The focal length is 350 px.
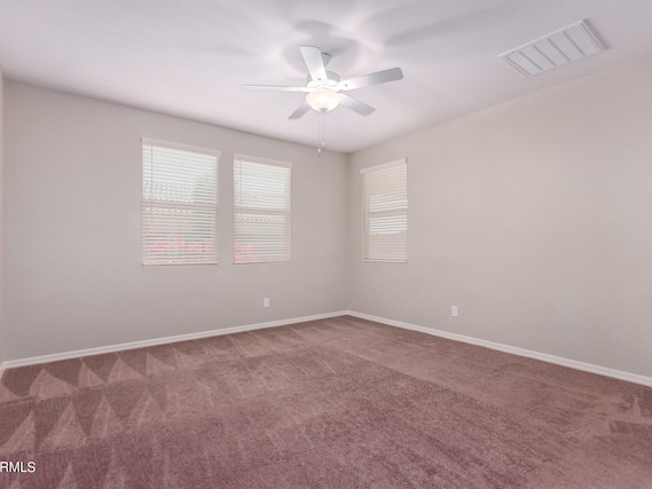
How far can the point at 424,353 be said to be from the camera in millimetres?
3765

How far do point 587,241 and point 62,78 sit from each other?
5.05m

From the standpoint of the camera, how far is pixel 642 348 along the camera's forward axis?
2935 mm

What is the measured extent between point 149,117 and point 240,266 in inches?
81.7

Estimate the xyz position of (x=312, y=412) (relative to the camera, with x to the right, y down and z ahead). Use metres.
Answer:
(-0.10, 1.14, 2.39)

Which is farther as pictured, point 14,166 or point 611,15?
point 14,166

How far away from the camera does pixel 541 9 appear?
2.32 metres

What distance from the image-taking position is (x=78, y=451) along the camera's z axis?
1.89 meters

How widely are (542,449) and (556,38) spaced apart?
110 inches

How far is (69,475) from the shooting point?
1686 millimetres

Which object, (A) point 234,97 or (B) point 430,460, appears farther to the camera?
(A) point 234,97

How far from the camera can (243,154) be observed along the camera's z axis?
188 inches

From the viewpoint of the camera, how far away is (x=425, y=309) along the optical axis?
184 inches

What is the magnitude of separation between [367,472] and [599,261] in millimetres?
2830

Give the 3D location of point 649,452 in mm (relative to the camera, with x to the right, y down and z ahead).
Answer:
(1750, 1131, 1935)

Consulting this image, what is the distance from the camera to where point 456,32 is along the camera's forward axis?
2565 millimetres

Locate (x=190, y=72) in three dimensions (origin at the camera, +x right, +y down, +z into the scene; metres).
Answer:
(-1.21, -1.53, 3.13)

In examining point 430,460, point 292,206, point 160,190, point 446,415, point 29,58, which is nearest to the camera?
point 430,460

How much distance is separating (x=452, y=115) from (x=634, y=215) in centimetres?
209

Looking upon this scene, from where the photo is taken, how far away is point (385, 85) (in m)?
3.39

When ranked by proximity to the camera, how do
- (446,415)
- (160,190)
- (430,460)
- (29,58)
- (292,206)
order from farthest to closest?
(292,206)
(160,190)
(29,58)
(446,415)
(430,460)

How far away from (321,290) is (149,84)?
3.55 m

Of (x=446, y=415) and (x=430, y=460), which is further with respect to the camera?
(x=446, y=415)
